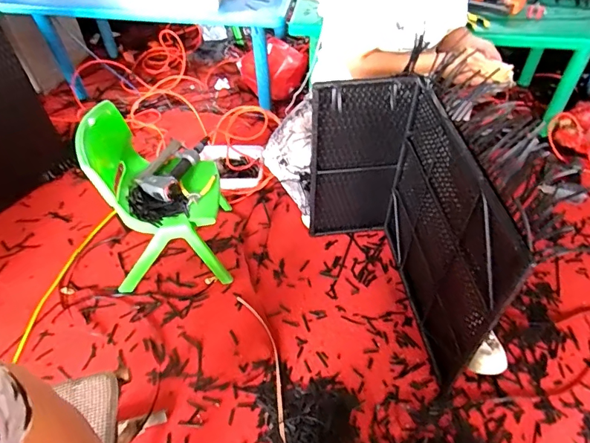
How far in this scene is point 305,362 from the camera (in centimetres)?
126.4

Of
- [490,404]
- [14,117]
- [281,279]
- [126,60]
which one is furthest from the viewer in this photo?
[126,60]

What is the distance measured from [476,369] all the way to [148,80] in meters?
2.098

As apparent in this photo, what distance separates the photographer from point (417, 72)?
118.8 cm

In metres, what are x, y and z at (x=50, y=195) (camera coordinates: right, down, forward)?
(-0.961, -0.101, 1.712)

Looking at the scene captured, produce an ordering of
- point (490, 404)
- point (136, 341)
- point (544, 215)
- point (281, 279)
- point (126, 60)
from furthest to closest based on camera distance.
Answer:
point (126, 60) → point (544, 215) → point (281, 279) → point (136, 341) → point (490, 404)

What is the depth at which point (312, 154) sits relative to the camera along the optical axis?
1302mm

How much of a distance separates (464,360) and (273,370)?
1.718ft

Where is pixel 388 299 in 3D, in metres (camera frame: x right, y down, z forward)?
(0.303, 0.250, 1.402)

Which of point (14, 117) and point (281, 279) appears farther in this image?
point (14, 117)

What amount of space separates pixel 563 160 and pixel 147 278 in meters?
1.726

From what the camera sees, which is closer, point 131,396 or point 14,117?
point 131,396

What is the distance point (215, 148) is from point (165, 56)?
978 millimetres

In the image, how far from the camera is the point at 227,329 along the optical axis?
4.365 feet

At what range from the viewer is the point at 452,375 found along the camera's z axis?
42.01 inches

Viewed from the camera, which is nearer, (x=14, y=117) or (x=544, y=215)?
(x=544, y=215)

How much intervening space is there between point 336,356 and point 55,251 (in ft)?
3.454

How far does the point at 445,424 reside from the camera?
1147mm

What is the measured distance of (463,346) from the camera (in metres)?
1.021

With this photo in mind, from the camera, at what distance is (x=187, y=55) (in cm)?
252.8

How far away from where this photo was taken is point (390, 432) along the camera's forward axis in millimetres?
1123

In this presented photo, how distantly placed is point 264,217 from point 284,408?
70.3 centimetres

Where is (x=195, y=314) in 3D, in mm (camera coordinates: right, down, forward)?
(-315, 291, 1370)
